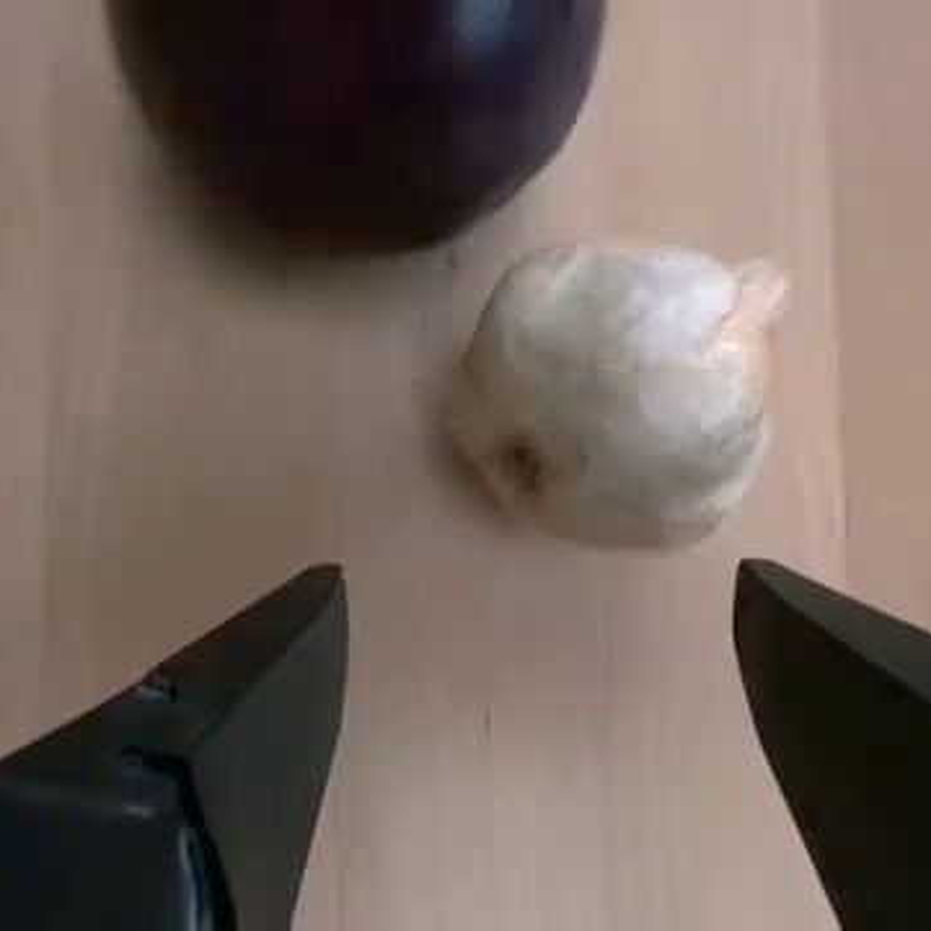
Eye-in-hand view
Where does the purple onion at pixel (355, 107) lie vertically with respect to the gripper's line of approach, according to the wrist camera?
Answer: up by 0.061 m
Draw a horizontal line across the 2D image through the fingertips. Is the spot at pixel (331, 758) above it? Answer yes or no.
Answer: no
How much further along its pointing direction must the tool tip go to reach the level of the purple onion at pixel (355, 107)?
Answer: 0.015 m
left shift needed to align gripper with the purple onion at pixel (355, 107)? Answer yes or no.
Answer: yes
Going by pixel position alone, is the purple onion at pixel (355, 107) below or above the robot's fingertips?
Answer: above
